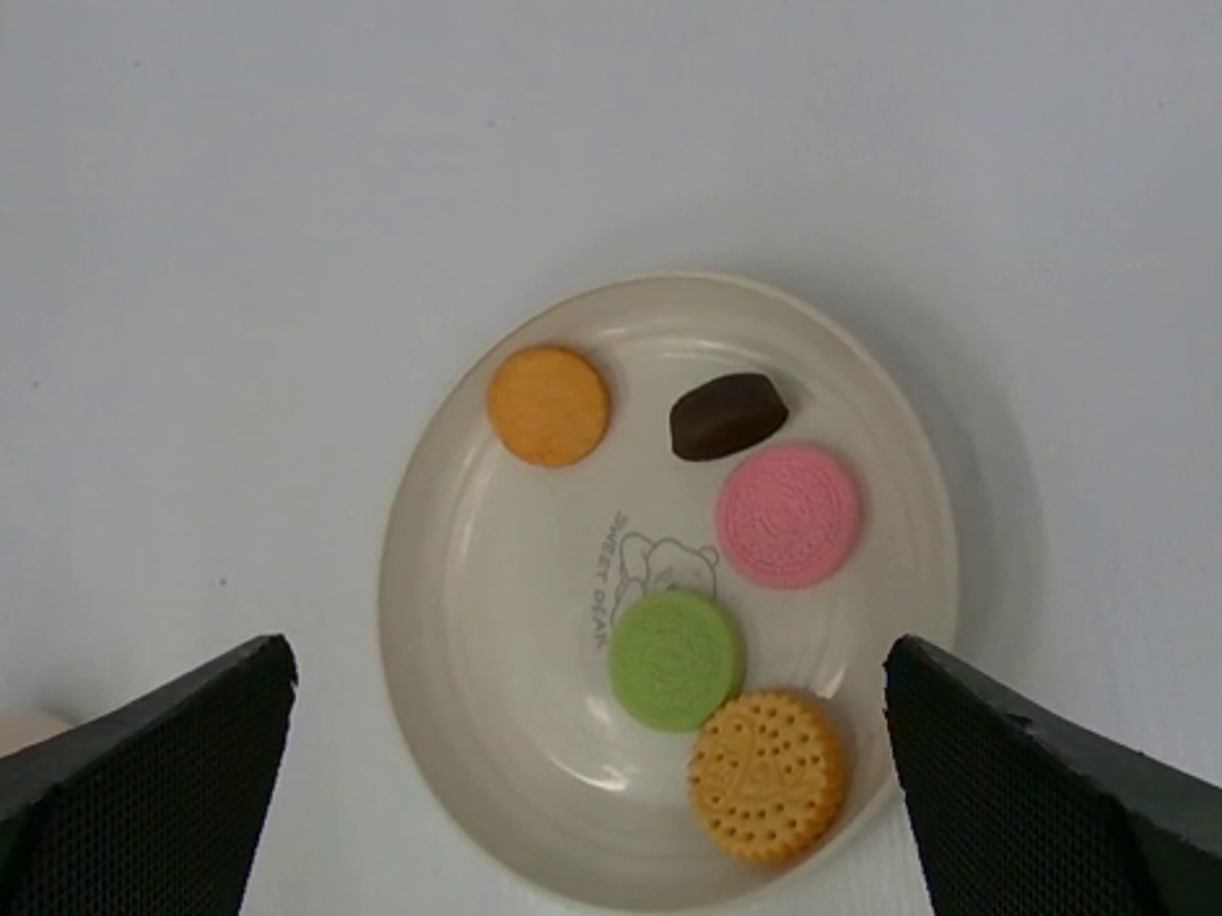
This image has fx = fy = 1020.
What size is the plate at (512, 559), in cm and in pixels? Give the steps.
Physical span ≈ 19.6 cm
Edges: (668, 276), (668, 909)
Apparent span = 909 − 276 = 633 px
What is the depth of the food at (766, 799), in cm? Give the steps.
Physical span ≈ 4.6 cm
Edges: (766, 694), (766, 860)
Apparent span = 860 − 694 = 166 px
Distance = focal length × physical span / apparent span = 1020 × 4.6 / 166 = 28.3 cm
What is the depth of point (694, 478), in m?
0.33
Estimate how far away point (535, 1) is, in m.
0.40
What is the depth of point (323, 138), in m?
0.45
